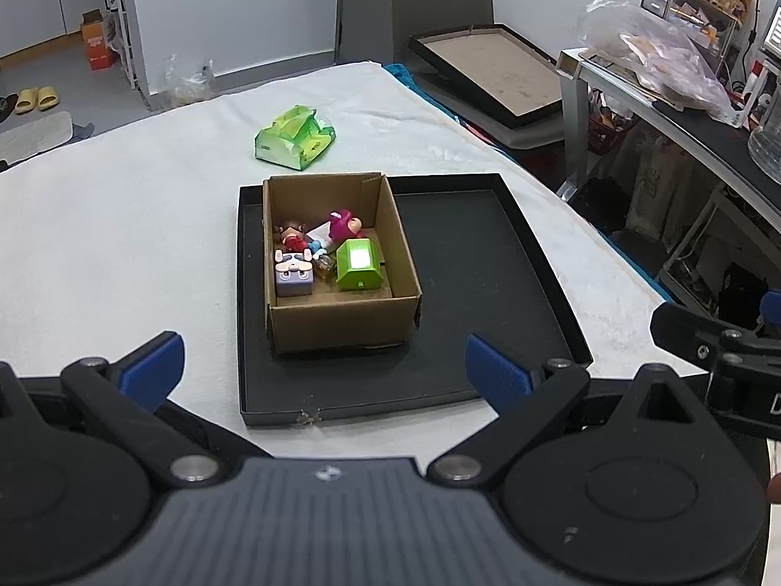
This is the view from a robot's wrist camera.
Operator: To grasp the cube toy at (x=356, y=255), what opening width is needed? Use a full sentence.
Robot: The true width of the cube toy at (x=356, y=255) is 5.0 centimetres.
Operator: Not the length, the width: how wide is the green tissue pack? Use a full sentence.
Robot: For the green tissue pack, the width is 9.3 centimetres.
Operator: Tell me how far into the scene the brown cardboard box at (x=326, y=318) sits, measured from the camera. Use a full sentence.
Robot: From the lens, the brown cardboard box at (x=326, y=318) is about 41.7 centimetres away.
